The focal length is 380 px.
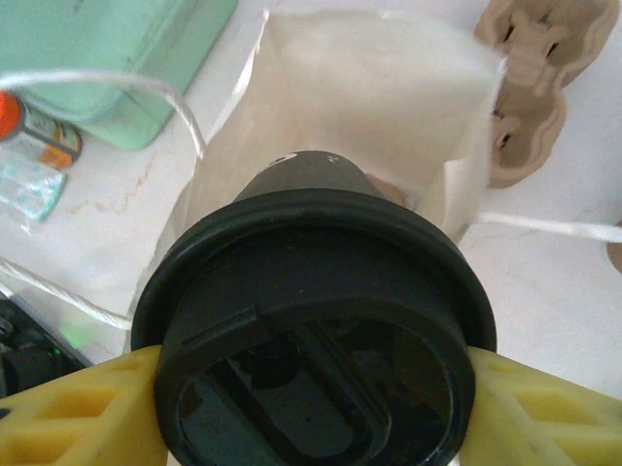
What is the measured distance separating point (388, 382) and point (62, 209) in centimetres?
49.7

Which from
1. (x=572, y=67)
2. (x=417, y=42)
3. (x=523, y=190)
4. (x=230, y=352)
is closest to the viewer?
(x=230, y=352)

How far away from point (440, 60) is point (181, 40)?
0.339 metres

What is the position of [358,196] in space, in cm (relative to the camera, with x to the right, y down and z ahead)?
(1.0, -0.8, 7.9)

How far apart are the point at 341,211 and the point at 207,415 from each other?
50 millimetres

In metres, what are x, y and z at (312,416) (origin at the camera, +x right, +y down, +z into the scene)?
(0.001, 0.039, 0.080)

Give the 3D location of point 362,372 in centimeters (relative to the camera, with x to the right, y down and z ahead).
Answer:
(1.1, 2.8, 7.6)

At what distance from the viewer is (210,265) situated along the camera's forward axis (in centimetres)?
8.4

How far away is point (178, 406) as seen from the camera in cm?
7.5

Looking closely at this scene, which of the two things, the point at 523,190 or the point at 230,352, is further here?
the point at 523,190

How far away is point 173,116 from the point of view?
45.8cm

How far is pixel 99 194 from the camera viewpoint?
1.492ft

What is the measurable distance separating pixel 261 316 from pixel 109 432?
3.1cm

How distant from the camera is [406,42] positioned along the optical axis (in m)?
0.170

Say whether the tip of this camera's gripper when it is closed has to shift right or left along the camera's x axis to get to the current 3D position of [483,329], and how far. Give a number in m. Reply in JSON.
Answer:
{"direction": "right", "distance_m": 0.039}

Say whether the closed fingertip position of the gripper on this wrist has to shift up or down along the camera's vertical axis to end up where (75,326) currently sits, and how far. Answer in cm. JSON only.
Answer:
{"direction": "down", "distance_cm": 7.4}

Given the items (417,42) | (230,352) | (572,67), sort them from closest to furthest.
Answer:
(230,352)
(417,42)
(572,67)

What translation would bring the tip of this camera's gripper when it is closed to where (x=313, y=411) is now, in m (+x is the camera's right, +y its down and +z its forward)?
(0.000, 0.003, -0.015)

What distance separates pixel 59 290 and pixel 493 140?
1.650ft

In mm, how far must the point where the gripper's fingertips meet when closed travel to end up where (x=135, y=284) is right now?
394

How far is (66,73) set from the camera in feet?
1.244

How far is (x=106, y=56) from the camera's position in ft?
1.237

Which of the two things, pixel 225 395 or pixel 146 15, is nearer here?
pixel 225 395

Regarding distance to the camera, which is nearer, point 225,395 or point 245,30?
point 225,395

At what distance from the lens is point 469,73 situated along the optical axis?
161mm

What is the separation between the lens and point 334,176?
11.9 centimetres

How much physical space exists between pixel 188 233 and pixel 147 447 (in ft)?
0.147
